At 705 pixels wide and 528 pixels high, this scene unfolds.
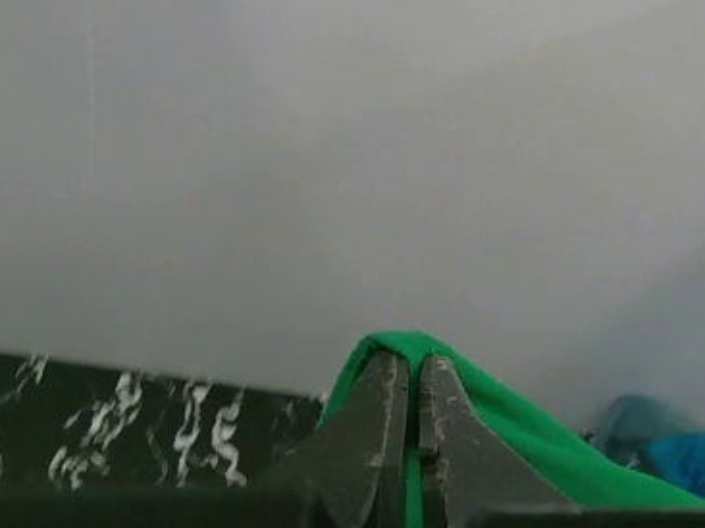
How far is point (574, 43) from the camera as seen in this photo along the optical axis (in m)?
0.71

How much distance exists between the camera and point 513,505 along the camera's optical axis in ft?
0.25

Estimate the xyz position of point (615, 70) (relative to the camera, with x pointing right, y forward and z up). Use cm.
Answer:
(26.2, 73.0, 19.4)

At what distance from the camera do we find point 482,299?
0.87 m

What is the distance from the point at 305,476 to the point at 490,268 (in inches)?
30.61

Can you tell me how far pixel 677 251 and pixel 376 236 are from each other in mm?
370

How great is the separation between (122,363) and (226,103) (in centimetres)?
33.2

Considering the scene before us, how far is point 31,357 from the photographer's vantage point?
32.79 inches

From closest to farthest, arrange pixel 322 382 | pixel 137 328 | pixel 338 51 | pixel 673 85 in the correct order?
pixel 338 51 → pixel 673 85 → pixel 137 328 → pixel 322 382

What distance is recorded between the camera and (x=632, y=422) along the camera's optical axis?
38.26 inches

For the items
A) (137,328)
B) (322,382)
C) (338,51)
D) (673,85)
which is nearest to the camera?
(338,51)

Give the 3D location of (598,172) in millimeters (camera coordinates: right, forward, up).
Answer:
(266, 794, 99)

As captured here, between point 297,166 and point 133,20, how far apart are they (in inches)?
7.62

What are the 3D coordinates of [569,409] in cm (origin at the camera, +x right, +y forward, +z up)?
(29.6, 100.0, -19.9)

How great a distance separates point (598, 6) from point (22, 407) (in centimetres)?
68.2

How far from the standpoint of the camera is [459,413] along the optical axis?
0.11m

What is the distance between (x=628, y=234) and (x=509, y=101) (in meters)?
0.24

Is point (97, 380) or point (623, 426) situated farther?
point (623, 426)

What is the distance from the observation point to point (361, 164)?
75.3 centimetres

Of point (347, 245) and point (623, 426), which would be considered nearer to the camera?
point (347, 245)

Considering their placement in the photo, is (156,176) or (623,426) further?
(623,426)

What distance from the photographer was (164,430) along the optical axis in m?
0.80

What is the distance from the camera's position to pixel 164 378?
86.8 centimetres
